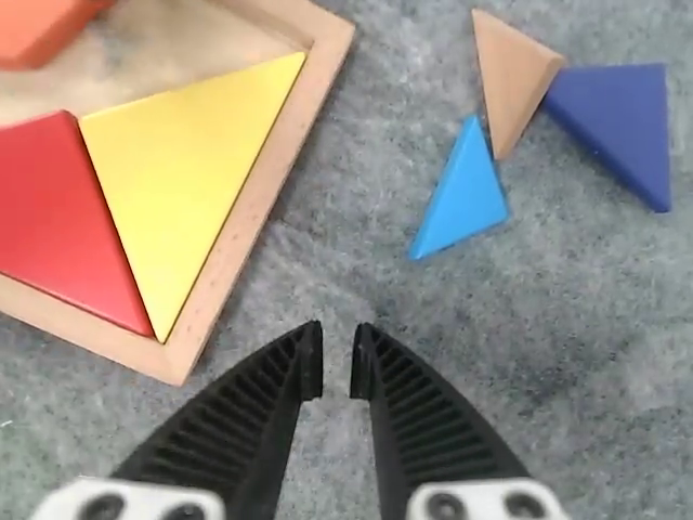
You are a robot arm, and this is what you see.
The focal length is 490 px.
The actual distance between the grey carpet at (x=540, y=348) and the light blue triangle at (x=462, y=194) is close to 6 centimetres.
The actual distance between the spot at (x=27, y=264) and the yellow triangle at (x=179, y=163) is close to 5 centimetres.
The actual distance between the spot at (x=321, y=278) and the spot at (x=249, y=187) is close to 4 centimetres.
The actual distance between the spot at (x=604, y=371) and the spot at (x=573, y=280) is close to 3 centimetres.
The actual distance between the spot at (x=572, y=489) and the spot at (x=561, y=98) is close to 13 centimetres.
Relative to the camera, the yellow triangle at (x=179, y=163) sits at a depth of 14 centimetres.
